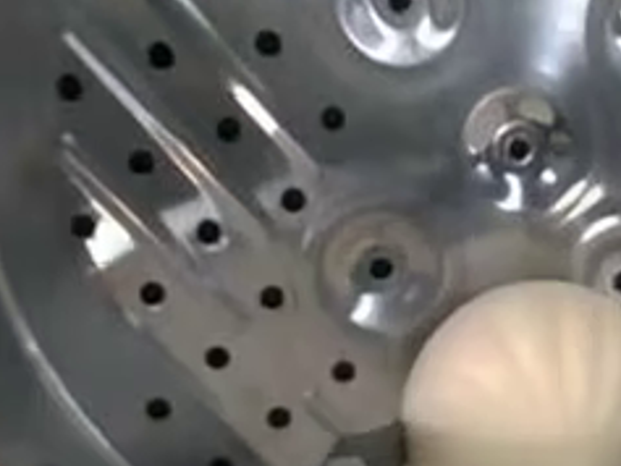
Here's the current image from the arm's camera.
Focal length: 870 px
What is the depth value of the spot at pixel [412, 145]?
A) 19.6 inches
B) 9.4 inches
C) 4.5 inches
B
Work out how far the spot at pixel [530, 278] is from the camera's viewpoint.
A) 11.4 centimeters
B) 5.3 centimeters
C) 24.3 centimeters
C
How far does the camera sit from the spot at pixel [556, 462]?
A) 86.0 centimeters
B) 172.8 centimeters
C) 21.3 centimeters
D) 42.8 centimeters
C
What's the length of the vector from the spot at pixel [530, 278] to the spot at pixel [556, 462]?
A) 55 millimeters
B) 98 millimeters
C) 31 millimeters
A
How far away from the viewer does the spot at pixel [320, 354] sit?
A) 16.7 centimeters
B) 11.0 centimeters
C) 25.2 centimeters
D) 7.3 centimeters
C
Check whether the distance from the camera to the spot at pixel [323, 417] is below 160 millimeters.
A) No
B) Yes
A
